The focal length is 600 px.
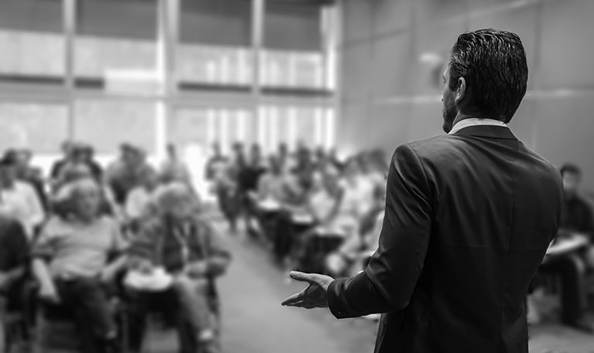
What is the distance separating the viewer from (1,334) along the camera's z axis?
4.45 metres

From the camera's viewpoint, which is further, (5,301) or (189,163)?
(189,163)

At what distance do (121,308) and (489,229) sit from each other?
3.66 meters

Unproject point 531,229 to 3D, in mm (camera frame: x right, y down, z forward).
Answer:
(467, 106, 1186)

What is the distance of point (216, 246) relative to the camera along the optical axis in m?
4.46

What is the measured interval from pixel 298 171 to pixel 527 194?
688cm

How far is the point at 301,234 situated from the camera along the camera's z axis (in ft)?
22.1

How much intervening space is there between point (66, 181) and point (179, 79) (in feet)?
23.0

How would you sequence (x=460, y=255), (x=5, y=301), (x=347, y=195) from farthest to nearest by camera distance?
(x=347, y=195) > (x=5, y=301) > (x=460, y=255)

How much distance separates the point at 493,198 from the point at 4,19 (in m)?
12.0

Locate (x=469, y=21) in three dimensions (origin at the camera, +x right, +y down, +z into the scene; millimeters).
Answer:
(2377, -2147, 8234)

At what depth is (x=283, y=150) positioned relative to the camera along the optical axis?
32.0 ft

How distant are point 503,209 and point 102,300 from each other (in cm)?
353

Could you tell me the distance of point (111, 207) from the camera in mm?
5375

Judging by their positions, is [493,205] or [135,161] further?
[135,161]

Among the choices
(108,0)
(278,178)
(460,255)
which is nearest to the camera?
(460,255)

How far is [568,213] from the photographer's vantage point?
5734mm

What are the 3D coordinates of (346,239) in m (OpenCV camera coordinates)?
(0.49, 0.64, 6.00)

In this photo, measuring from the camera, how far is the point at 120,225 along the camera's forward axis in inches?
203

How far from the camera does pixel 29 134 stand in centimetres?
1134

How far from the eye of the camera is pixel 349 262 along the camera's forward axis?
5.51 meters

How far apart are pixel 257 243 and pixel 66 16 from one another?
20.7 feet

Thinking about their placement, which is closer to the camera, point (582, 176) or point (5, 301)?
point (5, 301)
